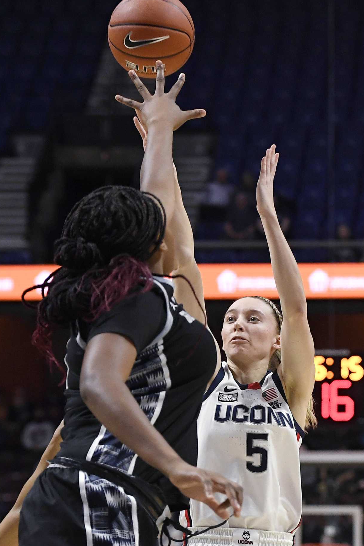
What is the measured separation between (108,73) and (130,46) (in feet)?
68.5

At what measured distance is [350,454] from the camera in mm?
10159

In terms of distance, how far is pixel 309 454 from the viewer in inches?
418

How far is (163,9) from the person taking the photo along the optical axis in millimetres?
6001

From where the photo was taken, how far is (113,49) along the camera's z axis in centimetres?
602

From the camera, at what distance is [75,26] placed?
28.7 metres

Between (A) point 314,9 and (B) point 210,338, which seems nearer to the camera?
(B) point 210,338

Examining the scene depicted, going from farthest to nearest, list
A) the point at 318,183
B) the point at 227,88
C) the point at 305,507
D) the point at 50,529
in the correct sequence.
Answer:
the point at 227,88, the point at 318,183, the point at 305,507, the point at 50,529

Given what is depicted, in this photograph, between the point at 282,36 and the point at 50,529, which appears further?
the point at 282,36

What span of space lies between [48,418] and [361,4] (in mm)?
10809

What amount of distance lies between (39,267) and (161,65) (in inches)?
513

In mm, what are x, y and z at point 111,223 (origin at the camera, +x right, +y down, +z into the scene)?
(-138, -97, 3296)

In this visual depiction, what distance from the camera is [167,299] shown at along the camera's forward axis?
3.33 meters

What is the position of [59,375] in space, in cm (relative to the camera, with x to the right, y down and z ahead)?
(-179, 151, 2454)

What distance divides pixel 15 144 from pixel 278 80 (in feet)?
14.5

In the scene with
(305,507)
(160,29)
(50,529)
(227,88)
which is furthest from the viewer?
(227,88)

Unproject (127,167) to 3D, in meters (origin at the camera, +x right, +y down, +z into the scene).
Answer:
(-0.79, -1.51, 24.11)

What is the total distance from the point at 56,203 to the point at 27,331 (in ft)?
8.16

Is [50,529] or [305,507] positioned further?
[305,507]

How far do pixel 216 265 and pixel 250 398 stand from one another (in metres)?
11.2

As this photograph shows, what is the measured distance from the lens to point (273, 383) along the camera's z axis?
18.4 ft

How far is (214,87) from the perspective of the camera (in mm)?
26061

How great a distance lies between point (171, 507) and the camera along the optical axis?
3.55 m
